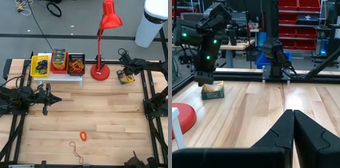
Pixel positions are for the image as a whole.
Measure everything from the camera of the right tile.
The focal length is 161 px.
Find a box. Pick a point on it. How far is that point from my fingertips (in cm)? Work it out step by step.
Where the fingertips would meet: at (293, 118), depth ≈ 11.0 cm
Box: at (212, 91), depth ≈ 54.9 cm
Ahead = object depth - fingertip depth = 54.9 - 11.0 = 43.9 cm
Right of the fingertips ≈ -23.8 cm
Down from the fingertips ≈ -1.7 cm
Distance = sqrt(ahead^2 + right^2 + down^2) = sqrt(43.9^2 + (-23.8)^2 + (-1.7)^2) = 50.0 cm
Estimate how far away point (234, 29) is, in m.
2.059
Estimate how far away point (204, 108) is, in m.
0.490
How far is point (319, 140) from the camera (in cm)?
6.5
